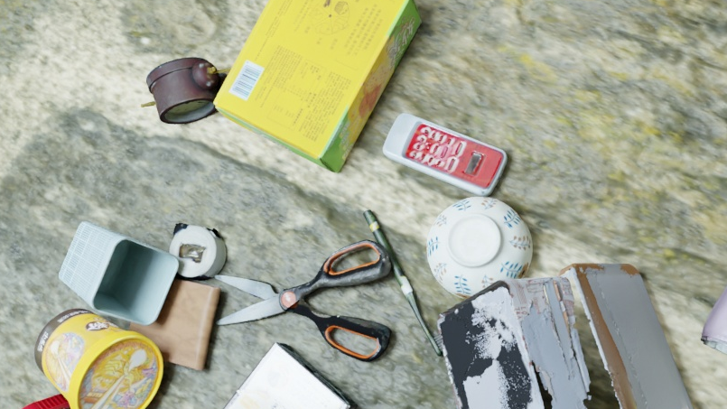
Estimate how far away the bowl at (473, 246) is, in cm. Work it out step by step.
Edges: (426, 246), (533, 246)
Physical size ≈ 11.3 cm
Size in pixels = 533 - 426 = 107 px
Focal length ≈ 830 px
Distance = focal length × physical size / size in pixels = 830 × 11.3 / 107 = 87.7 cm
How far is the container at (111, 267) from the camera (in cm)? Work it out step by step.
Edges: (65, 256), (167, 296)
Physical size ≈ 13.0 cm
Size in pixels = √((167 - 65)² + (296 - 256)²) = 110 px
Distance = focal length × physical size / size in pixels = 830 × 13.0 / 110 = 98.1 cm
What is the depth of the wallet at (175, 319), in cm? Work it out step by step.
Edges: (187, 280), (169, 363)
Physical size ≈ 10.2 cm
Size in pixels = √((187 - 169)² + (363 - 280)²) = 85 px
Distance = focal length × physical size / size in pixels = 830 × 10.2 / 85 = 99.6 cm
